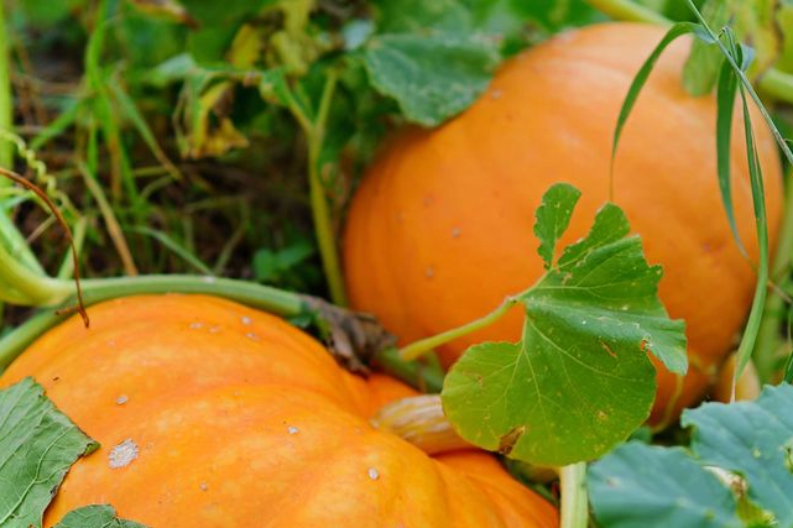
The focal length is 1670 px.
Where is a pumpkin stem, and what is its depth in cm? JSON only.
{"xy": [421, 423], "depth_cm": 95.5}
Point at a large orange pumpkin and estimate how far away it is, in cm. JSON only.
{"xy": [272, 518], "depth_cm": 83.4}
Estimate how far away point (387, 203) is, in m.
1.07
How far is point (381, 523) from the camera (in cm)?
83.9
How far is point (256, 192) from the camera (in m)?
1.25
